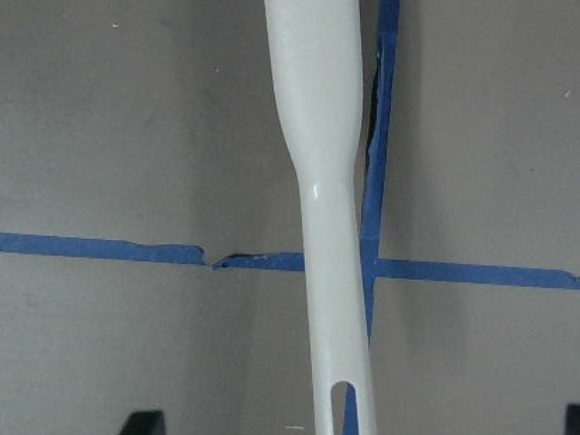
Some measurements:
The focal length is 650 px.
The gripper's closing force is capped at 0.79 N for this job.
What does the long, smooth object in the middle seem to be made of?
Shiny plastic
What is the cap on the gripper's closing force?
The closing force is capped at 0.79 N.
Straight-line distance, point x=17, y=191 to the point near x=318, y=58, in centimeters?
17.0
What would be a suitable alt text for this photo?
A long white handle with a slot near one end lies on a grey surface marked with blue tape.
What depth would a depth sensor at the camera report for point x=332, y=113, in centimeters?
26.7
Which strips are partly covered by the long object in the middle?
The blue tape strips are partly under the long object.
So which is further, point x=191, y=223 or the point near x=318, y=58?
point x=191, y=223
